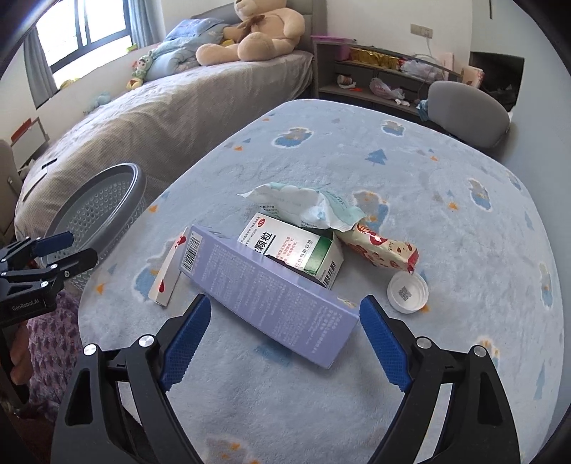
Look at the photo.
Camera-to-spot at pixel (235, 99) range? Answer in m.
0.804 metres
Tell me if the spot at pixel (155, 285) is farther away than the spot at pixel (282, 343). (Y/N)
Y
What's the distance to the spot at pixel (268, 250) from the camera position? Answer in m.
0.186 metres
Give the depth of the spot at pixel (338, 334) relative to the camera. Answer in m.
0.125 metres
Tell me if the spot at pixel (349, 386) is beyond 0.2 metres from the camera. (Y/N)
N
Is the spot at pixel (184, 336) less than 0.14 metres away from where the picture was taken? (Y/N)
Y
